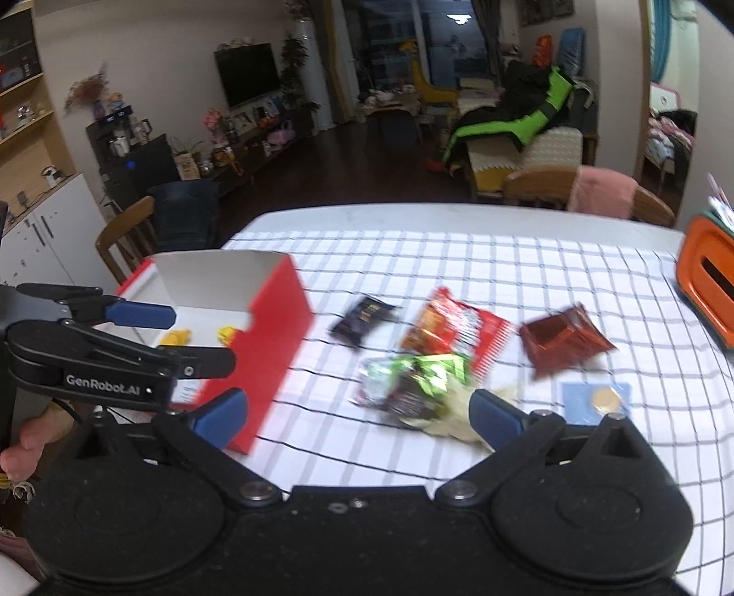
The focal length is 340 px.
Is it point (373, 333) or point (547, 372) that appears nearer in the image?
point (547, 372)

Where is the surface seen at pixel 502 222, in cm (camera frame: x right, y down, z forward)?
(25.1, -16.1, 55.2)

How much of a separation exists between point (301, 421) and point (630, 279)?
0.496 metres

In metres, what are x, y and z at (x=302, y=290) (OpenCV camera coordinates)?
(-0.070, -0.027, 0.409)

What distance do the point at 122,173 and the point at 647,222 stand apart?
2568 mm

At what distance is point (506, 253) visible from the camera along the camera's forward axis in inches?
19.16

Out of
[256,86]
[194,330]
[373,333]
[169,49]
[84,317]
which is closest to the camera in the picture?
[84,317]

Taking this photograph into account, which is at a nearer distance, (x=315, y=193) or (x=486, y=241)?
(x=486, y=241)

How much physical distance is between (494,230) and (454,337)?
280 millimetres

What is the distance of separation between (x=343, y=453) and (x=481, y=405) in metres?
0.228

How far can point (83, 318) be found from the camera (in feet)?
0.523

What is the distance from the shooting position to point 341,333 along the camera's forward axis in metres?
0.426

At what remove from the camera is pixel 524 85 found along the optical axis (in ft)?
5.014

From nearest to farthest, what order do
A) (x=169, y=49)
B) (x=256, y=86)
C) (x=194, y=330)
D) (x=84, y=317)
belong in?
1. (x=84, y=317)
2. (x=194, y=330)
3. (x=169, y=49)
4. (x=256, y=86)

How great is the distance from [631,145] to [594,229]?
173.7cm

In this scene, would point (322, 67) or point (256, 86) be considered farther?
point (322, 67)

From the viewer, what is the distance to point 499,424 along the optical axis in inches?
3.95

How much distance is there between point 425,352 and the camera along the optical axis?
0.369 metres

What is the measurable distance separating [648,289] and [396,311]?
389mm

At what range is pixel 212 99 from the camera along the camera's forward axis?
2.613m

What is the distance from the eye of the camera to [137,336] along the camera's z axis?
0.453 meters

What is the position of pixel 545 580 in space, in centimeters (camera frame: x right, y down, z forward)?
(2.7, 4.0, 3.3)

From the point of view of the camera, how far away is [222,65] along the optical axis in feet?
8.470
